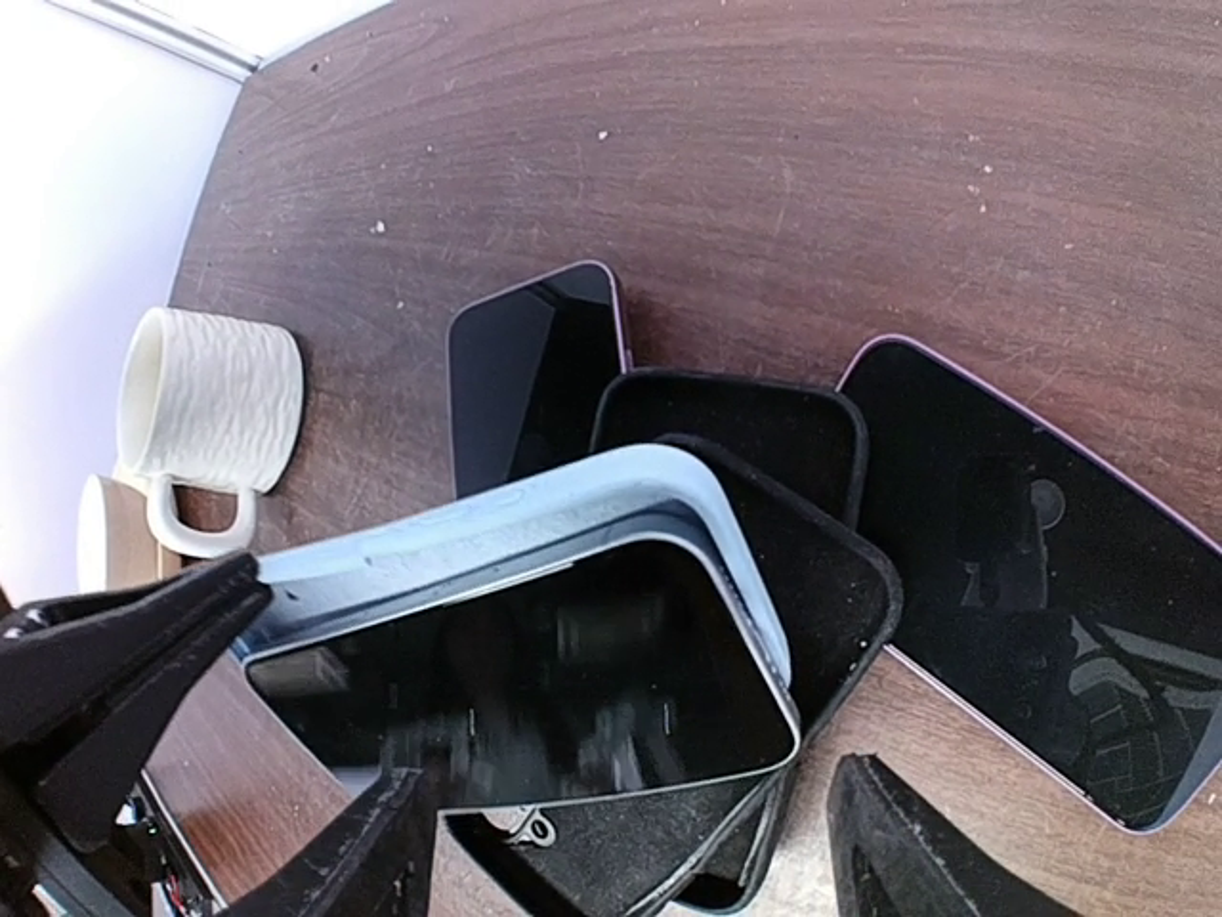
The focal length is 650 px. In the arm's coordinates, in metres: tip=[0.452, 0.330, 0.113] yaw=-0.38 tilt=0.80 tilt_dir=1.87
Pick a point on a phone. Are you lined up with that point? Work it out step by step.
Phone: at (524, 707)
Where the gripper would land if lowered straight down: (738, 740)
Gap right in the image: about -0.045 m
Gap up in the image: about 0.006 m
Image right, in the arm's axes = (cos(yaw), sin(yaw)) = (cos(-0.38), sin(-0.38)) = (0.929, -0.371)
Image up, in the arm's axes = (-sin(yaw), cos(yaw)) = (0.371, 0.929)
Move = gap right * image right + gap up * image up = -0.045 * (0.929, -0.371) + 0.006 * (0.371, 0.929) = (-0.040, 0.022) m
Target = tip + move = (0.452, 0.330) + (-0.040, 0.022) = (0.412, 0.352) m
Length of the move = sqrt((-0.040)^2 + 0.022^2) = 0.046 m
Lined up (within 0.02 m)? 0.046 >= 0.02, so no
